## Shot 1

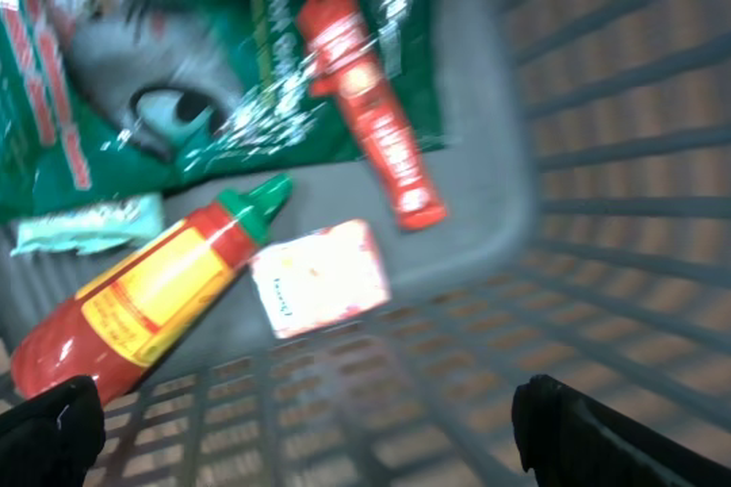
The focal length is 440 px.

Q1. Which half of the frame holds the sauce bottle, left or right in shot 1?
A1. Left

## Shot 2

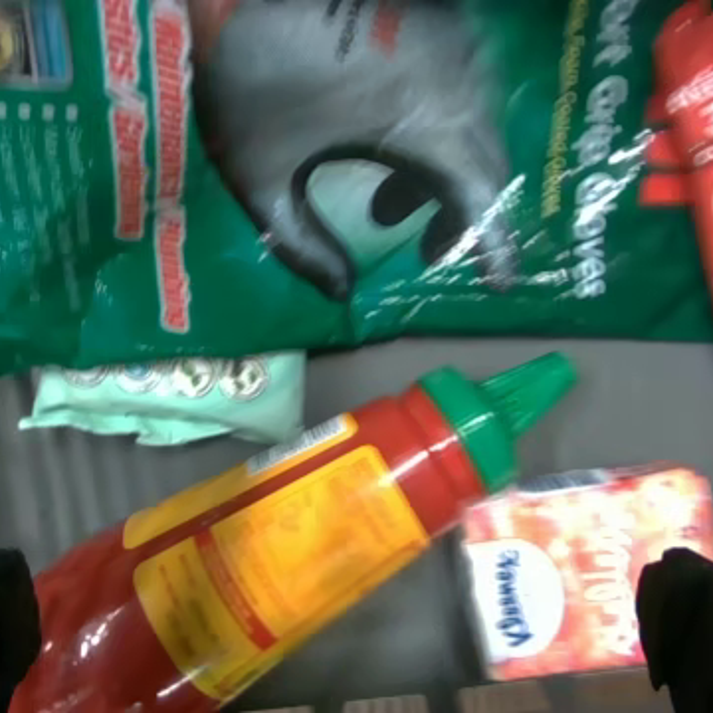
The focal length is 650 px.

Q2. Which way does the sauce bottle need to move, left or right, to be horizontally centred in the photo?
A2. Right

